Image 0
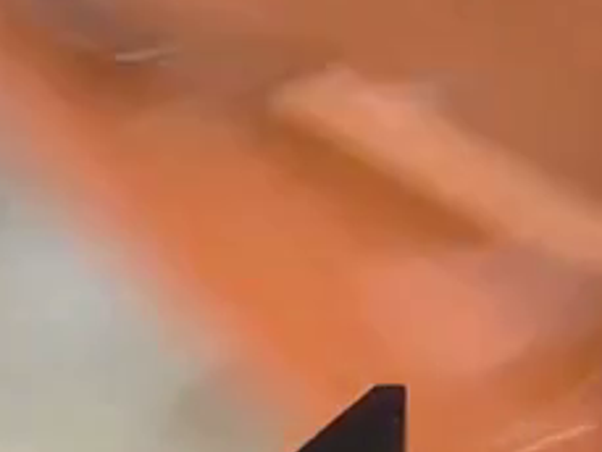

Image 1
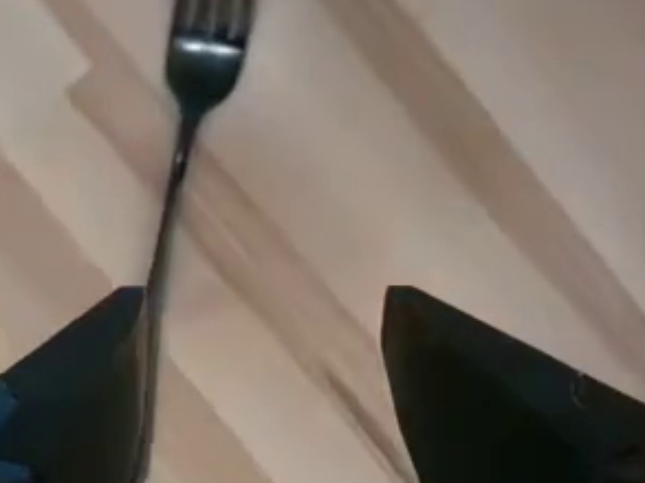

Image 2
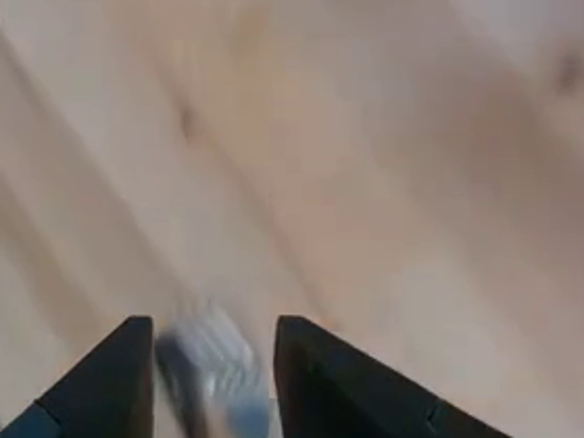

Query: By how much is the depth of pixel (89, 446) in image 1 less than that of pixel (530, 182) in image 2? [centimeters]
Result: 14.2 cm.
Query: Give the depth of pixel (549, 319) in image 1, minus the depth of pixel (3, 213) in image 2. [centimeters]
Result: -4.5 cm.
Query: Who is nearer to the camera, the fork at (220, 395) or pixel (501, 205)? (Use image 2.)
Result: Pixel (501, 205).
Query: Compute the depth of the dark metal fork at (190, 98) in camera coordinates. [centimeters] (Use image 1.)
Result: ~22.3 cm.
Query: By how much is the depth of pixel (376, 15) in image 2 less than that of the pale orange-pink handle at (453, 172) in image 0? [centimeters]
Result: 3.6 cm.
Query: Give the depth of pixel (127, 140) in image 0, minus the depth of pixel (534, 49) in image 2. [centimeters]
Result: 5.7 cm.
